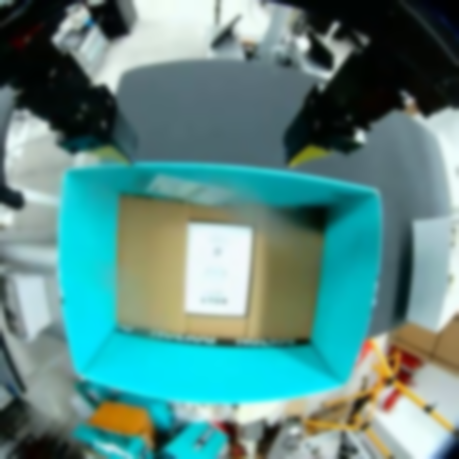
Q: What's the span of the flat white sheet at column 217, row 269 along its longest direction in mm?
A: I make the flat white sheet at column 217, row 269 about 164 mm.
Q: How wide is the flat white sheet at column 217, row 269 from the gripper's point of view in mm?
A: Around 111 mm, I'd say.
